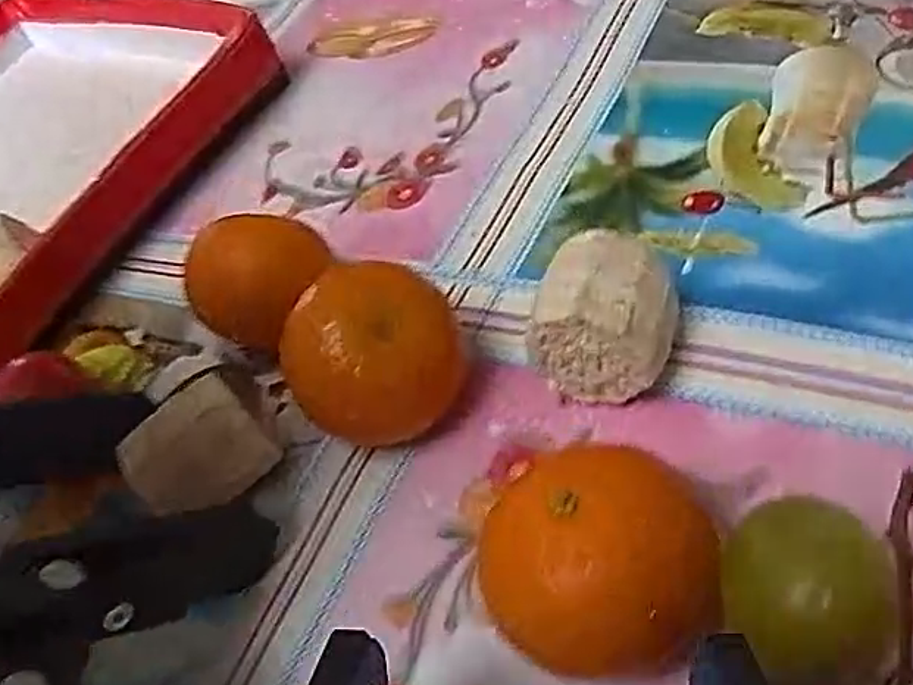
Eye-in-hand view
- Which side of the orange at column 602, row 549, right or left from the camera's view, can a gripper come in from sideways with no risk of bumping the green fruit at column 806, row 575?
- left
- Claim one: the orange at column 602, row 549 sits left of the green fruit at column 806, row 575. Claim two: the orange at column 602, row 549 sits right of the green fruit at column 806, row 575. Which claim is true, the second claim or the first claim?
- the first claim
